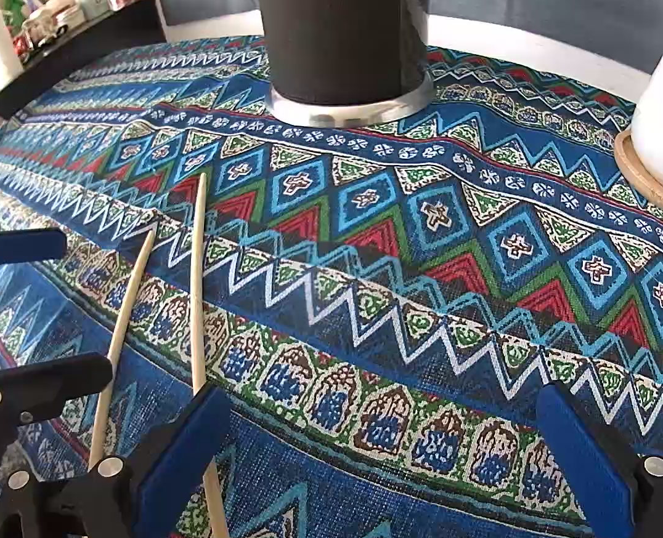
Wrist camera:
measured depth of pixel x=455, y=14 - 33.5 cm
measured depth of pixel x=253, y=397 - 12.0 cm
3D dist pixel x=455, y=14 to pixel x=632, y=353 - 39.0 cm
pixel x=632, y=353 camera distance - 10.7 cm
